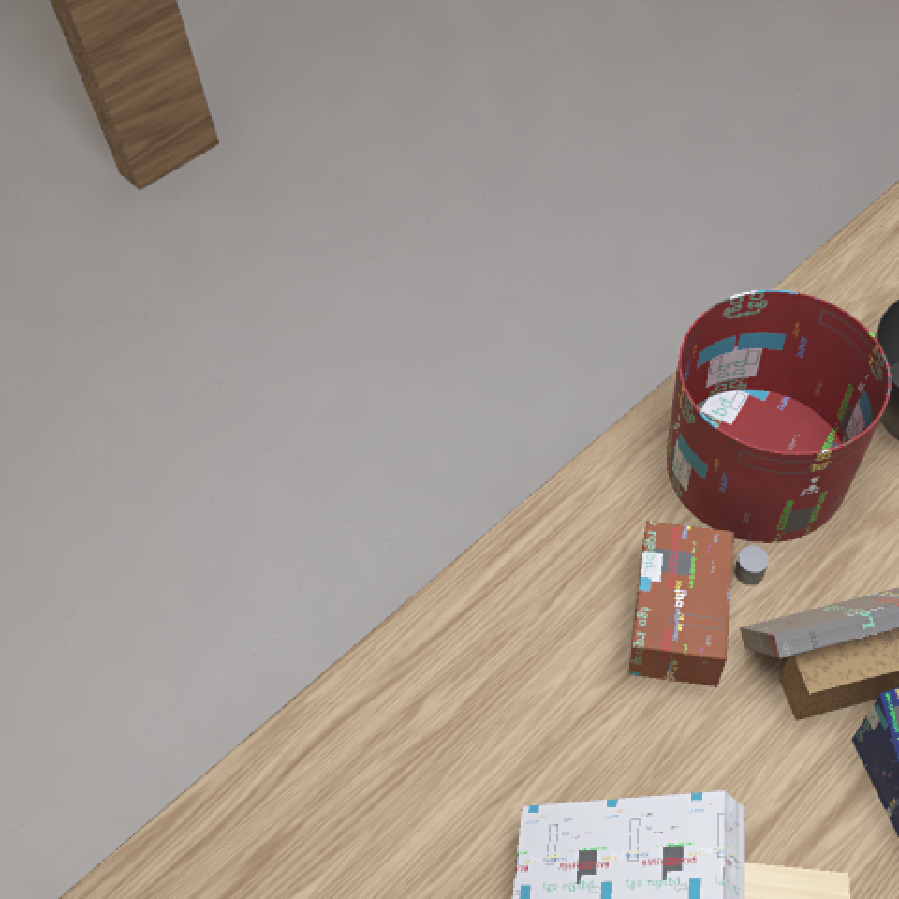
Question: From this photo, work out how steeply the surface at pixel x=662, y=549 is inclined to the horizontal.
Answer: Roughly 0 deg

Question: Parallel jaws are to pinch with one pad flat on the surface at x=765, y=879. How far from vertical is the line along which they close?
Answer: Roughly 0 deg

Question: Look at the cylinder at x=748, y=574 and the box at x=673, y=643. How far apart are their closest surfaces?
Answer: Roughly 0.7 cm

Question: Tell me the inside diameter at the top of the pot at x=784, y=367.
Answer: Roughly 15.5 cm

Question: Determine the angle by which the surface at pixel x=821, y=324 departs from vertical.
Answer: Roughly 0 deg

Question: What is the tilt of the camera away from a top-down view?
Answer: Roughly 35 deg

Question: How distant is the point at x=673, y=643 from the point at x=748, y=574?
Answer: Roughly 10.5 cm

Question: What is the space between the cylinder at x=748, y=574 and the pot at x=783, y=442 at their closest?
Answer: Roughly 1.6 cm

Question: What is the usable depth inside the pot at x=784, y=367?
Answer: Roughly 12.5 cm

